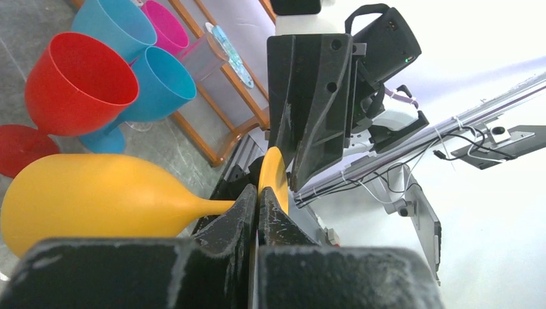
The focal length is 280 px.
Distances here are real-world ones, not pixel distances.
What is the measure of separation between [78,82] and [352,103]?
0.29 metres

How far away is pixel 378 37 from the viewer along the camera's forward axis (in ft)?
0.90

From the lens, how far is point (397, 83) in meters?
0.75

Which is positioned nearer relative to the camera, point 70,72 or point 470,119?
point 70,72

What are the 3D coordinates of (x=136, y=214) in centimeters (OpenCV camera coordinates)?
(-8.1, 3.6, 16.4)

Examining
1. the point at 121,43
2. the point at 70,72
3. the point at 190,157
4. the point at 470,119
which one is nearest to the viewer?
the point at 70,72

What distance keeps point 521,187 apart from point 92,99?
1.36 metres

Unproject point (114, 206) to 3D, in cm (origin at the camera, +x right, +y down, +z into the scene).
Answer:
(-9.3, 3.1, 16.2)

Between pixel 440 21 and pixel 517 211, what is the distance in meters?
0.88

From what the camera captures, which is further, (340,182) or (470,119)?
(340,182)

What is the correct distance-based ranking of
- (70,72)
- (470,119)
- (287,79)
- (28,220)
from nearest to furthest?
(28,220) < (287,79) < (70,72) < (470,119)

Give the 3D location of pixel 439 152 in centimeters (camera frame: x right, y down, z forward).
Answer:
(46.7, -0.4, 77.7)

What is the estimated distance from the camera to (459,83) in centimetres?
75.0

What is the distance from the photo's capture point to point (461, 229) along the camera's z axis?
3.812 ft

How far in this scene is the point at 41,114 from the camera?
10.11 inches

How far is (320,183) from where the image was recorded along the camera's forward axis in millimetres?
936

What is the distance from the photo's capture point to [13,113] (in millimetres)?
339

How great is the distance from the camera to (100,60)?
297mm

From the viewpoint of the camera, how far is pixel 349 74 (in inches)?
8.53

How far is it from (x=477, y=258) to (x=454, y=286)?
0.20 metres

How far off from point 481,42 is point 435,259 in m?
0.56

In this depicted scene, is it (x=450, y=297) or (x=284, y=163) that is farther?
(x=450, y=297)

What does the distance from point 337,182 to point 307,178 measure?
735 mm
